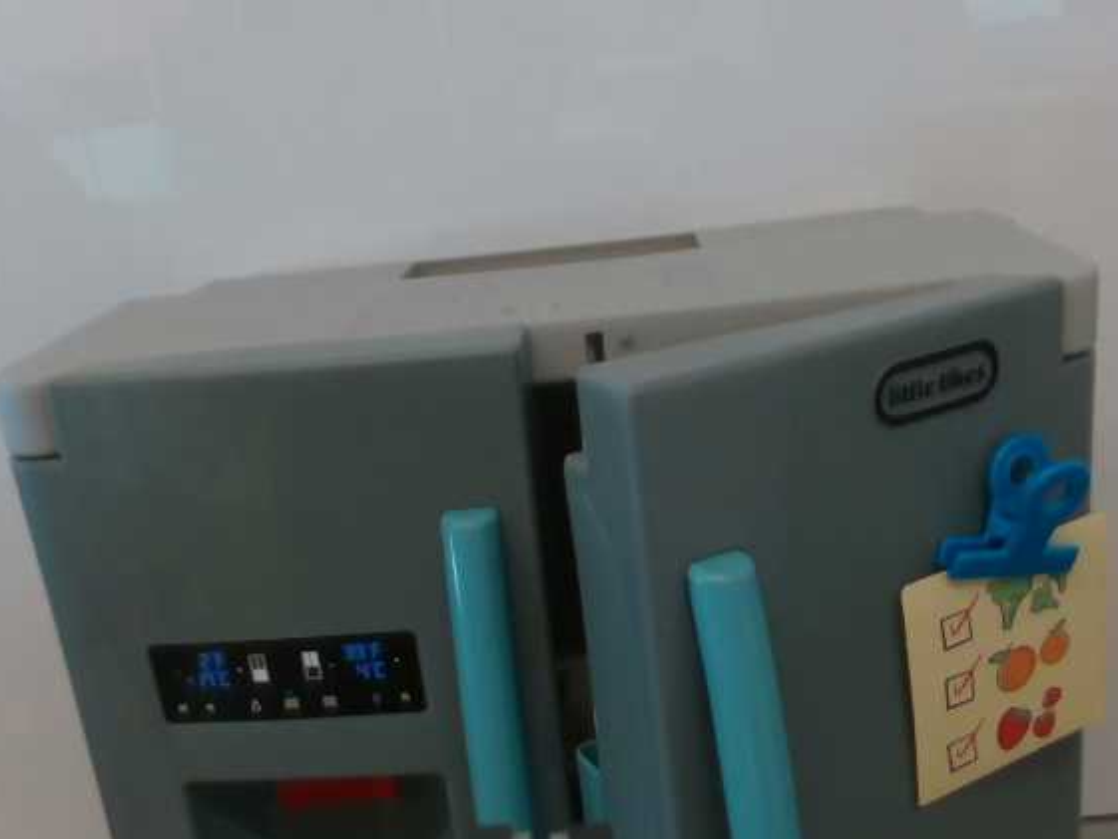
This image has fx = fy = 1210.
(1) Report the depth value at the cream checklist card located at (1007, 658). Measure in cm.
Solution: Maybe 39.6 centimeters.
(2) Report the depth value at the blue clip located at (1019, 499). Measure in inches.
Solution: The depth is 15.0 inches.
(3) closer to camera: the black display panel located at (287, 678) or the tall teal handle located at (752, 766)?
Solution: That would be the tall teal handle.
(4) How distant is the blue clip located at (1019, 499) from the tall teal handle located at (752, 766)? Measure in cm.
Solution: They're about 12.5 centimeters apart.
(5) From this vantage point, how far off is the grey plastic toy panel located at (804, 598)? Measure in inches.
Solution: Roughly 14.0 inches from the viewpoint.
